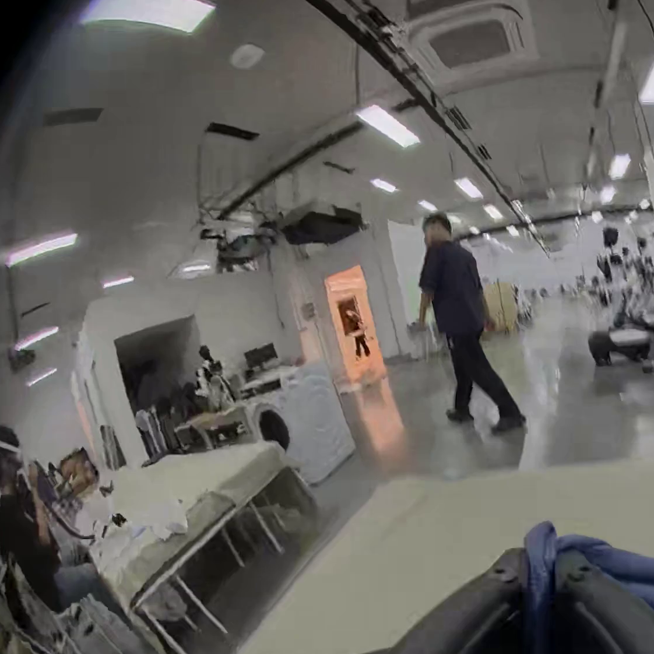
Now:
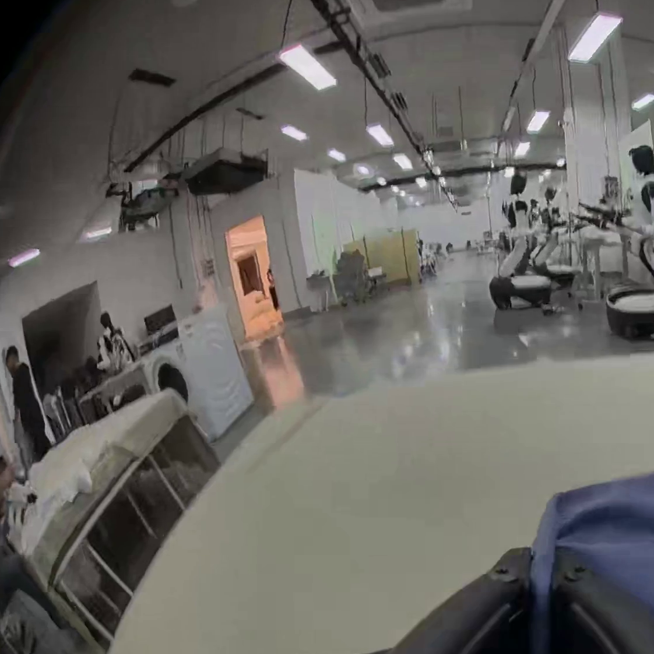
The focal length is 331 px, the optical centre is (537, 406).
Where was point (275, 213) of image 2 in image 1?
[373, 262]
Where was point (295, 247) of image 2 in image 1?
[393, 295]
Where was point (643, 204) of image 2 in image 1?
out of view
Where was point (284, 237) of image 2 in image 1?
[383, 285]
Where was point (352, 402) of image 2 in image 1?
[463, 489]
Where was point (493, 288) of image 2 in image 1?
[592, 344]
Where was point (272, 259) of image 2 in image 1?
[372, 306]
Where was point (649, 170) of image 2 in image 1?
out of view
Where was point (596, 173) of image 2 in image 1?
out of view
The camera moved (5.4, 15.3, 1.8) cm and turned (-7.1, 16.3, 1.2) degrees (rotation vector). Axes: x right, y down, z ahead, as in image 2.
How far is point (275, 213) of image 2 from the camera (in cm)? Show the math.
In image 1: (373, 262)
Lens distortion: too large to triangulate
Depth ≈ 426.6 cm
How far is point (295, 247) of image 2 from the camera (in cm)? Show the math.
In image 1: (393, 295)
Lens distortion: too large to triangulate
Depth ≈ 468.4 cm
